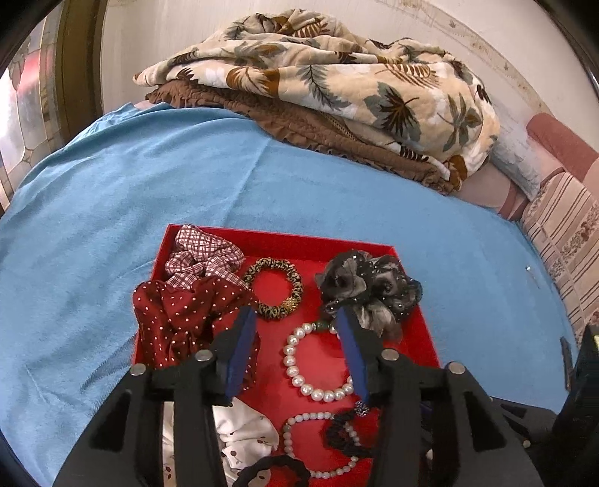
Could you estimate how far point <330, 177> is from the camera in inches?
14.9 in.
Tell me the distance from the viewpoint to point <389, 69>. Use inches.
13.9 in.
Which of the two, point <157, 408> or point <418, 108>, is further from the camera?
Point <418, 108>.
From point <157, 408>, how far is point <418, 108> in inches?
21.5 in.
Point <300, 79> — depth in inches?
13.9 in.
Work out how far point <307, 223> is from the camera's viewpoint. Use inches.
11.2 in.
